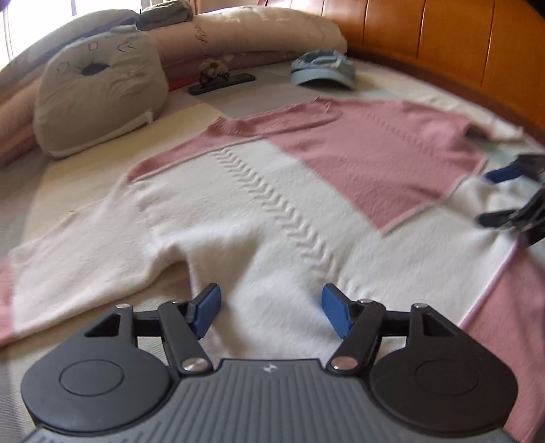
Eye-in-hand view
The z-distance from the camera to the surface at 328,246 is 0.184 m.
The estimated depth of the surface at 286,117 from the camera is 0.352 m.
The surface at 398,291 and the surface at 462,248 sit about 0.085 m from each other.
